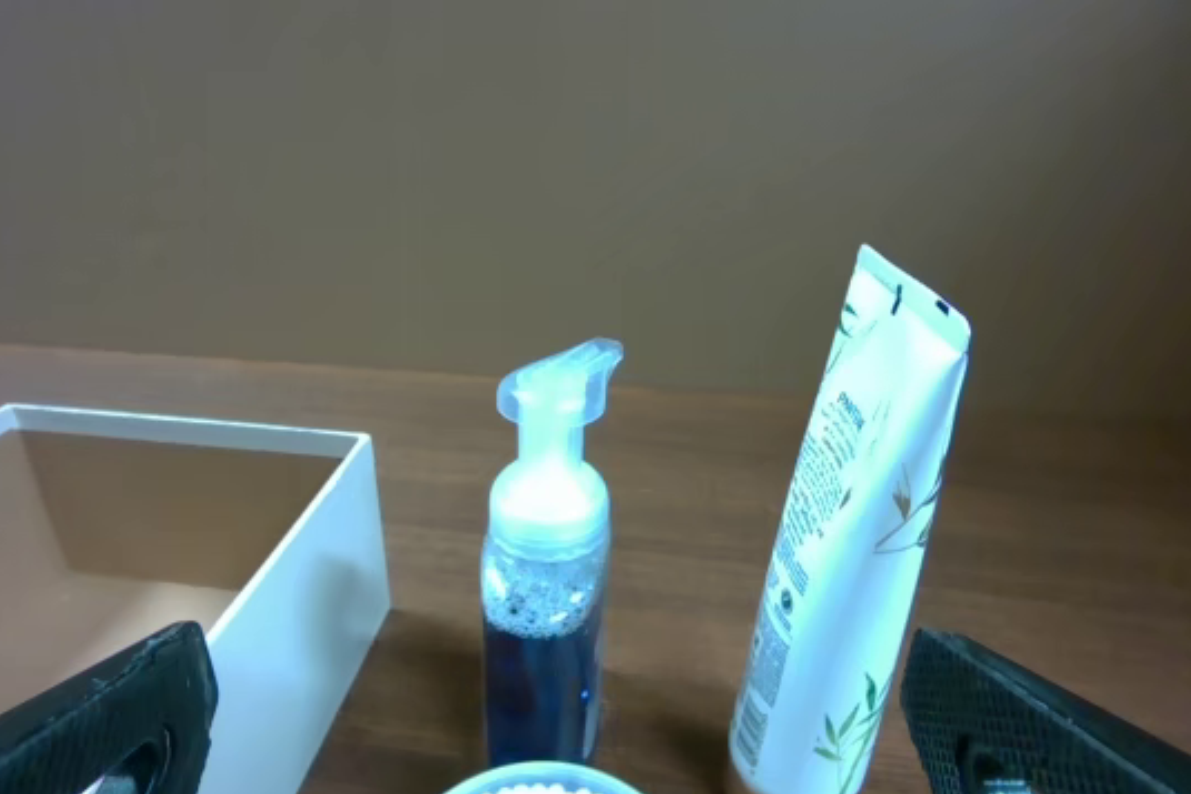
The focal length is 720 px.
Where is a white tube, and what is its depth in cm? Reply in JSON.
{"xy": [855, 525], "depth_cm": 21.4}
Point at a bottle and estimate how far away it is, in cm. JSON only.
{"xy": [548, 530], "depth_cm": 24.1}
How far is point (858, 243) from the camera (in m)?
0.567
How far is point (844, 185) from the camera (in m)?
0.550
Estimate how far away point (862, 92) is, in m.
0.520
